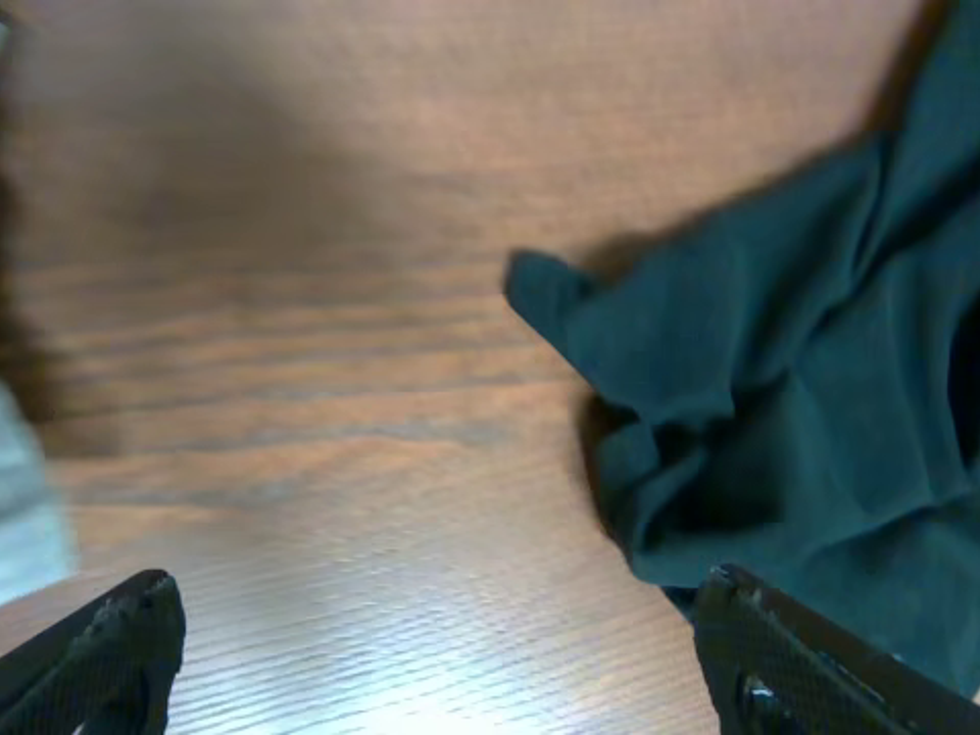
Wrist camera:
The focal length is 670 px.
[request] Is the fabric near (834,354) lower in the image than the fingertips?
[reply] no
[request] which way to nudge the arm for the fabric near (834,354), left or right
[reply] right
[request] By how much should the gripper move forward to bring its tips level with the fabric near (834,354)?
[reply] 7.0 inches
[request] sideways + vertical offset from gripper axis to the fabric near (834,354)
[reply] 6.4 inches right; 1.7 inches down
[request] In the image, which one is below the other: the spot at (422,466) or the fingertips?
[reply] the fingertips
